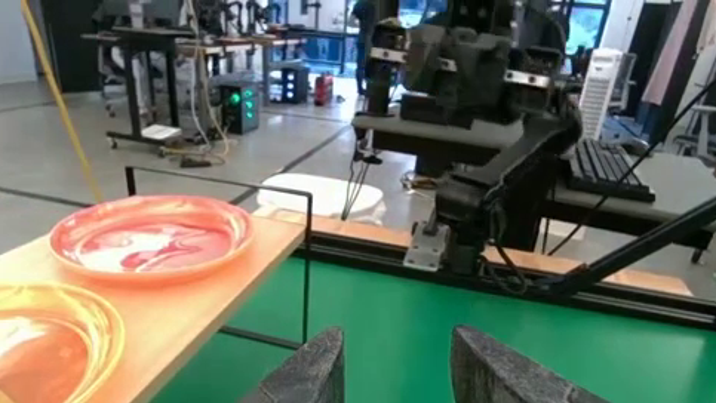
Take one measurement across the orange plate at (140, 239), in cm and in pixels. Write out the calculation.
Real size ~ 15.0 cm
Edge pixels: (51, 239), (249, 239)
Size in the image = 249 - 51 = 198 px
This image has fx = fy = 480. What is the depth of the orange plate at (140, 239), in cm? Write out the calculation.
Distance = focal length * real size / size in the image = 480 * 15.0 / 198 = 36.4 cm
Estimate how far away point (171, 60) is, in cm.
359.7
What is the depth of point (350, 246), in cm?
74.2
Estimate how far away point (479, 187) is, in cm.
64.8
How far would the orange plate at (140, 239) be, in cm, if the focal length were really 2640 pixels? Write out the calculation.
Distance = focal length * real size / size in the image = 2640 * 15.0 / 198 = 200.0 cm
